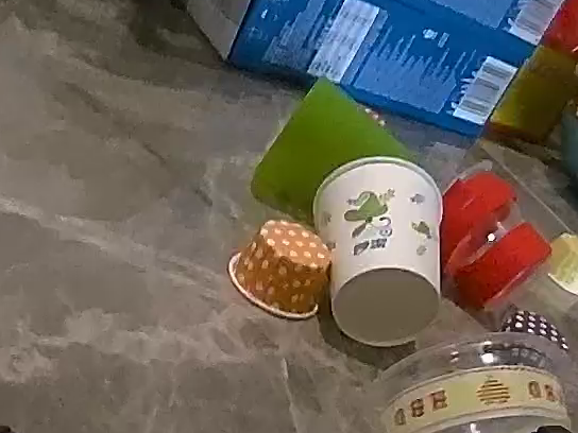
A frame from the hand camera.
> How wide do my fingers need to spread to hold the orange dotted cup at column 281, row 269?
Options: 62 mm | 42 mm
42 mm
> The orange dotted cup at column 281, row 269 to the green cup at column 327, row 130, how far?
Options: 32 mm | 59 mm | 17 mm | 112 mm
112 mm
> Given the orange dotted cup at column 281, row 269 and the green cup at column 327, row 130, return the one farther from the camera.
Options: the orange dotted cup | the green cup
the green cup
